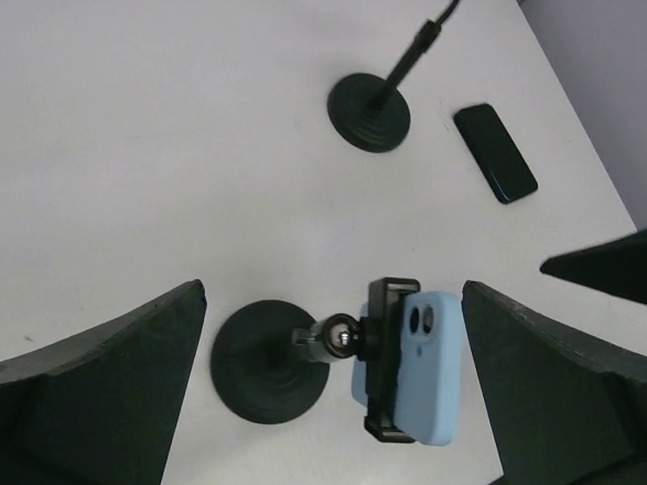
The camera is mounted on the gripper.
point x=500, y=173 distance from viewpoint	59.0 centimetres
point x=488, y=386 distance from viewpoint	12.2 centimetres
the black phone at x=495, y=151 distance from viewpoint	60.2 centimetres
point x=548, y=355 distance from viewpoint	8.7 centimetres
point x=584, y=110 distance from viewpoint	75.2 centimetres
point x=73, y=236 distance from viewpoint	39.0 centimetres
